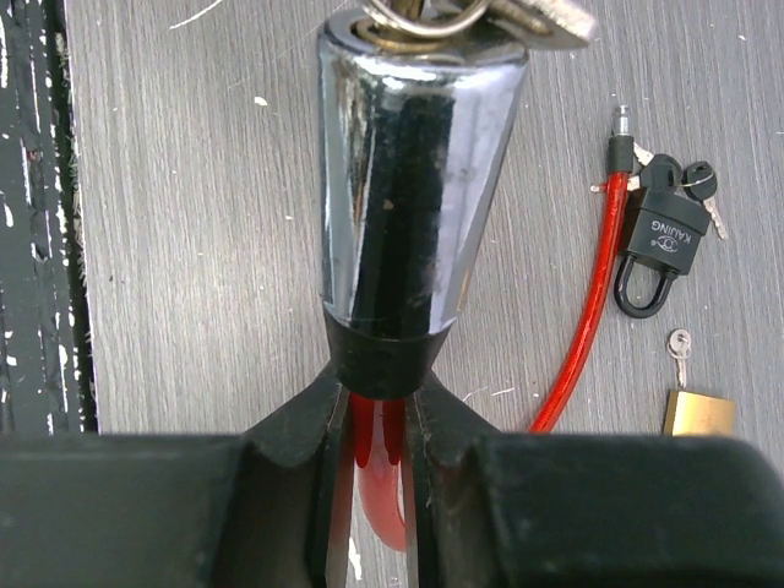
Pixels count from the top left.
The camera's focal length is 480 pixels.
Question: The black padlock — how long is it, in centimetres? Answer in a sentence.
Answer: I'd say 8.8 centimetres.

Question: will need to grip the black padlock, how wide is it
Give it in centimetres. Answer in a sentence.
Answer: That'd be about 5.2 centimetres.

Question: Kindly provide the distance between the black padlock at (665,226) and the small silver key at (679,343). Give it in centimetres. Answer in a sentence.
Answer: I'd say 9.2 centimetres.

